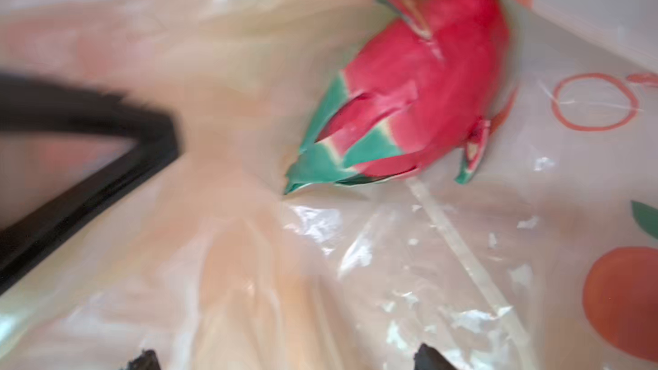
### How far should the end effector advance along its axis to be level with the pink-and-green dragon fruit located at column 420, row 87, in cm?
9.3 cm.

### Which way is the pink-and-green dragon fruit located at column 420, row 87 from the fingertips, left or right, and how far, in cm?
Right: 6.7 cm.

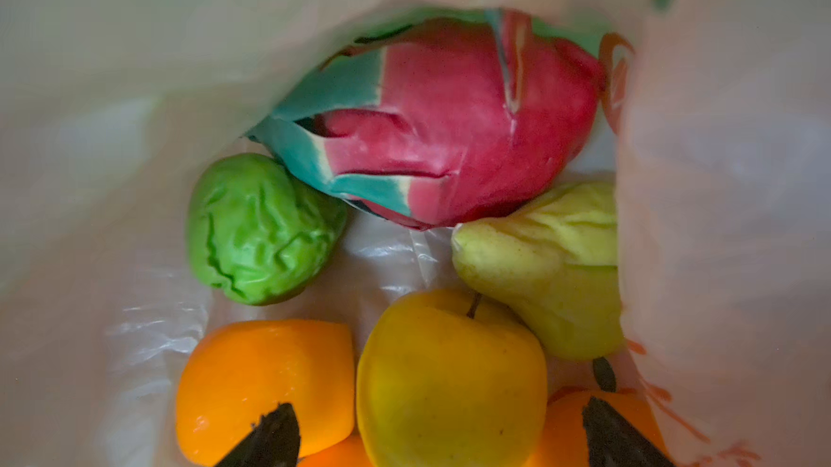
### How far should the end effector advance along its axis to be level with the pale pear located at column 540, row 265, in cm?
3.3 cm.

### Which way is the yellow fruit located at column 451, row 354 from the fingertips, left or right, and how far, in cm?
Right: 0.4 cm.

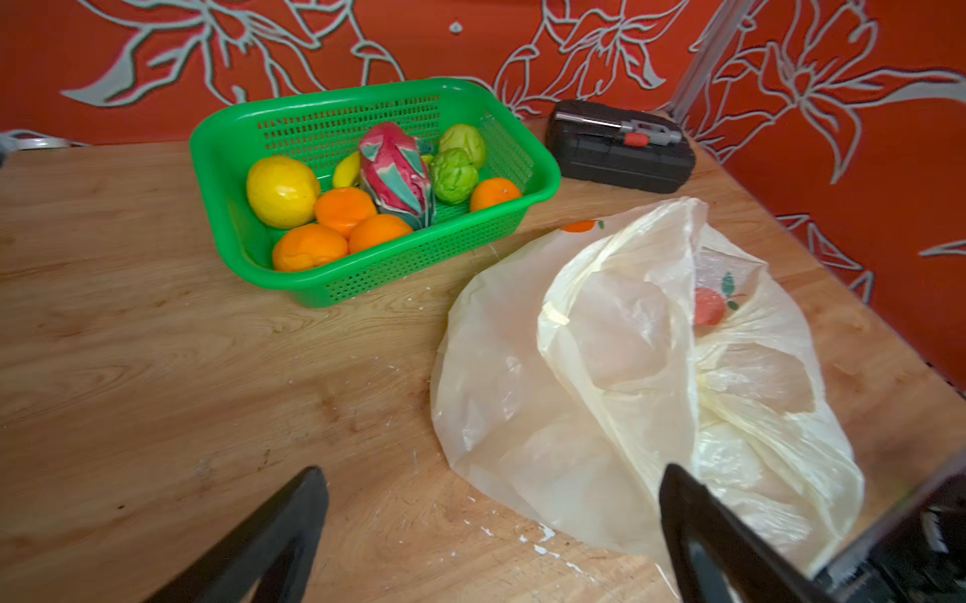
### How far should the end effector advance along its axis to be level with the plastic bag located at column 627, row 376, in cm?
12.5 cm.

### Which way is the plastic bag located at column 627, row 376 from the fingertips, left or right, and how far, in cm?
Right: 9.8 cm.

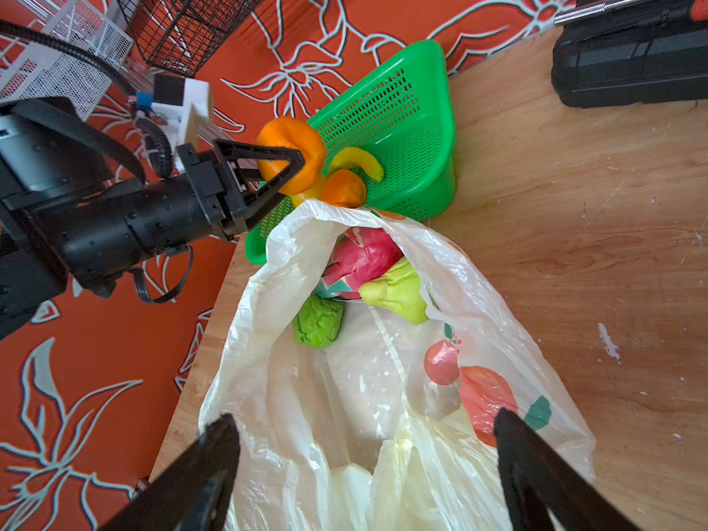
### How far should the end effector advance along its axis to be level with the yellow-green fruit located at column 396, row 294, in cm?
20.5 cm.

### Which way is the yellow-green fruit located at column 396, row 294 from the fingertips, left or right, and how far, in cm?
Right: 3.4 cm.

